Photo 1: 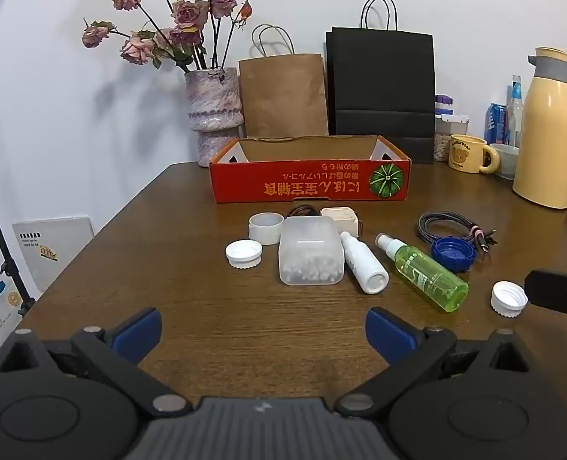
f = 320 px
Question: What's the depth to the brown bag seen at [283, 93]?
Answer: 736 mm.

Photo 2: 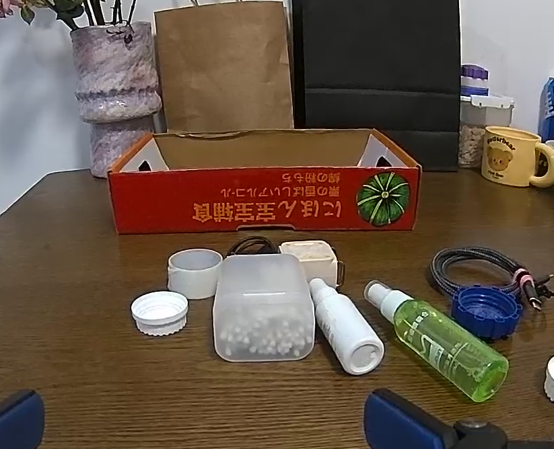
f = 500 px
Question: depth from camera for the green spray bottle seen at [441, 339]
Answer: 303 mm.

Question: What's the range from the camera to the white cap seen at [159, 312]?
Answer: 352 mm.

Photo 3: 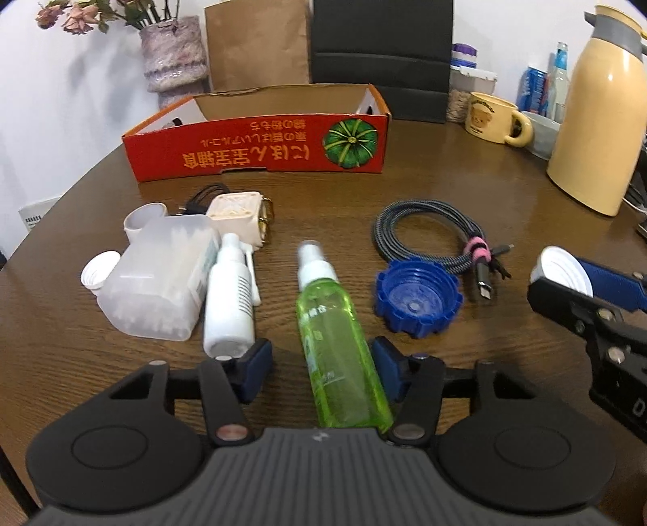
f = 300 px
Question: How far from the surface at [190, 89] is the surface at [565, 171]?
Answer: 679 mm.

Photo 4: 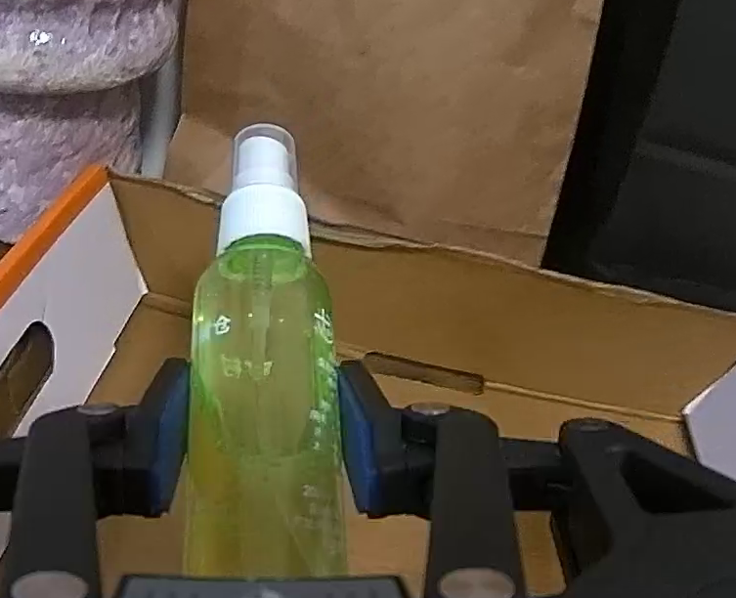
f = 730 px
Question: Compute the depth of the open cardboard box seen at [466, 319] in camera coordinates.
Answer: 334 mm.

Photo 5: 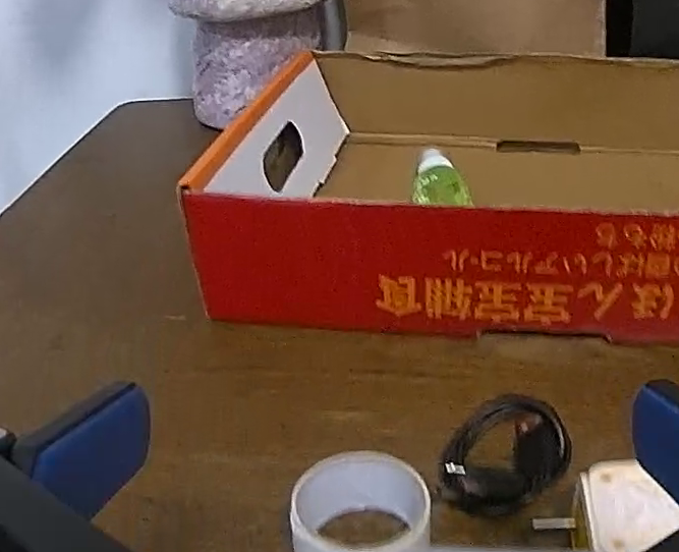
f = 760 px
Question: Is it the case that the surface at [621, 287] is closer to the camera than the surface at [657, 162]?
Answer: Yes.

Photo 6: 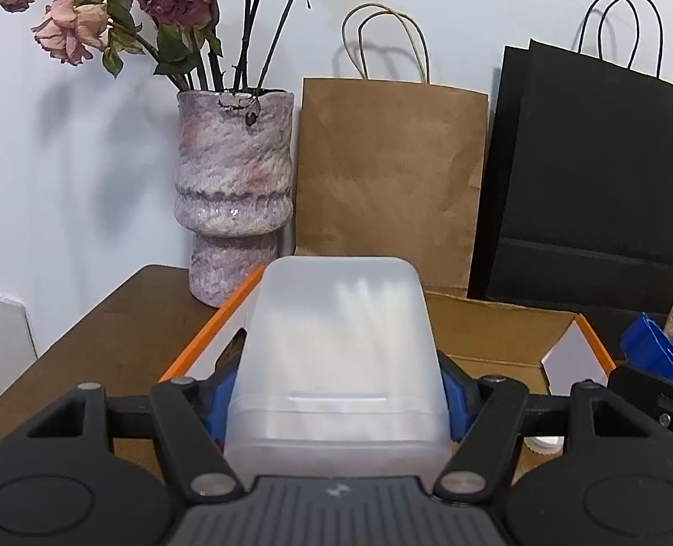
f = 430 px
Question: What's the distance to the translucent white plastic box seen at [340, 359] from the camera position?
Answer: 122 mm.

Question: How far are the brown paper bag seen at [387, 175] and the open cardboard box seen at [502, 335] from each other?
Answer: 208 mm.

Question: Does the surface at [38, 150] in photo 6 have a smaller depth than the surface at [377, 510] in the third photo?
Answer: No.

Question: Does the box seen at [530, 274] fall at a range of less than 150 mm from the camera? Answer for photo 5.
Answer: No.

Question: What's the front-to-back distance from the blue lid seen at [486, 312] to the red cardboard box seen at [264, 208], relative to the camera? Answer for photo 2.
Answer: 166 mm.

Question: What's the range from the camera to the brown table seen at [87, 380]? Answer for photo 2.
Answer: 300 mm.

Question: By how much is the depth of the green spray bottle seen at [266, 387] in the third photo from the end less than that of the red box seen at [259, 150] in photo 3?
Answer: 185 mm.

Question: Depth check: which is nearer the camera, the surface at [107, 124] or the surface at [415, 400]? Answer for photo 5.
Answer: The surface at [415, 400].

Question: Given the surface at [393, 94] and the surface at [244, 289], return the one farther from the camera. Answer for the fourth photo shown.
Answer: The surface at [393, 94].

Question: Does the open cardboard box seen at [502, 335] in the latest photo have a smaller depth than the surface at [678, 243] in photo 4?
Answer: No.

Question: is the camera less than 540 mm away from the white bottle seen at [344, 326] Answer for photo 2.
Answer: Yes.

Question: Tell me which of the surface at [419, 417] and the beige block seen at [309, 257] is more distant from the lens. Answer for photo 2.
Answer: The beige block seen at [309, 257].

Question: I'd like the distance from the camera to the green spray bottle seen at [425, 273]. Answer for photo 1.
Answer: 291 mm.

